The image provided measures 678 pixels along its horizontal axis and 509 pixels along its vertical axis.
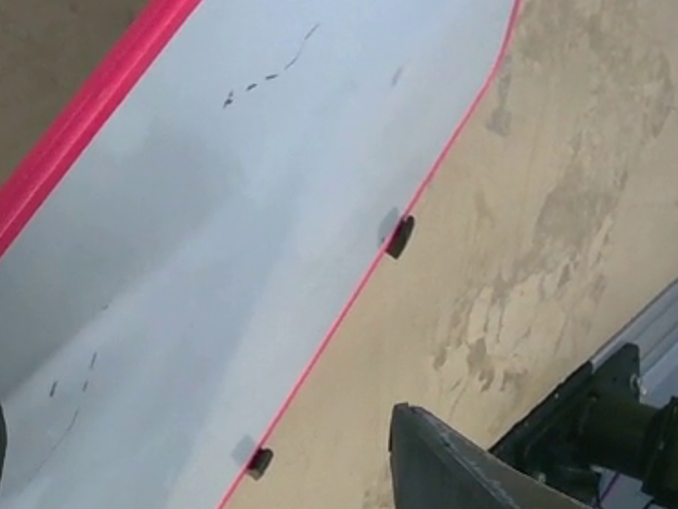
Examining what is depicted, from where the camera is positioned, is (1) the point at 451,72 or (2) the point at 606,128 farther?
(2) the point at 606,128

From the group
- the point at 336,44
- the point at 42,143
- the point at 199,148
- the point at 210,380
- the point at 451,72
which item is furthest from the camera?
the point at 451,72

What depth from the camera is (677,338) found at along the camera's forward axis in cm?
86.0

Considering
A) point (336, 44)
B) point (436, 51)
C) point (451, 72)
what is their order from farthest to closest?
point (451, 72), point (436, 51), point (336, 44)

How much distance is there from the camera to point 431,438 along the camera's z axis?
0.123m

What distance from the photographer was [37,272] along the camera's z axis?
0.136 metres

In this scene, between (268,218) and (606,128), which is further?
(606,128)

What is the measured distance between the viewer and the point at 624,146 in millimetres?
712

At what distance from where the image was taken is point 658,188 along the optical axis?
777 millimetres

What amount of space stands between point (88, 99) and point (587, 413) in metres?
0.639

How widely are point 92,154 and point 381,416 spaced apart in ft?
1.338

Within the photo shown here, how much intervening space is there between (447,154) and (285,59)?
34.1cm

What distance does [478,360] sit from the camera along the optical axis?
1.950 feet

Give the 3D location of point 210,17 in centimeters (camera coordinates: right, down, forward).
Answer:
(-2.5, -4.6, 15.1)

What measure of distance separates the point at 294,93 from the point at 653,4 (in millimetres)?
594

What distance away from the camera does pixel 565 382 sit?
702 mm

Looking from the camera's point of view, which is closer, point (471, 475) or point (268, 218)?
point (471, 475)

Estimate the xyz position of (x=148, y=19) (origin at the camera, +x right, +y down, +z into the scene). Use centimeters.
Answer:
(-3.4, -4.2, 13.8)

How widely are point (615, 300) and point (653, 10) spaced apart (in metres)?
0.251

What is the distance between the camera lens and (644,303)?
0.798 metres

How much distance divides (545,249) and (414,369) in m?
0.172

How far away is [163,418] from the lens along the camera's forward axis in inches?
9.48

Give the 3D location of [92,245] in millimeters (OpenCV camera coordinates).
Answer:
(-49, -2, 149)
